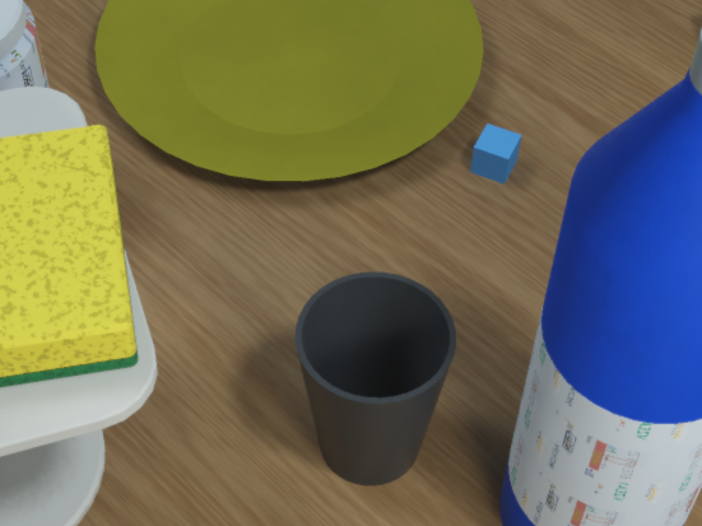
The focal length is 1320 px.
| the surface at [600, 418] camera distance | 52 cm |
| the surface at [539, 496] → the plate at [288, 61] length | 37 cm |
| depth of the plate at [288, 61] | 85 cm |
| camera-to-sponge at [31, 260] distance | 51 cm |
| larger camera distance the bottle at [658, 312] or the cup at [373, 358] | The cup |
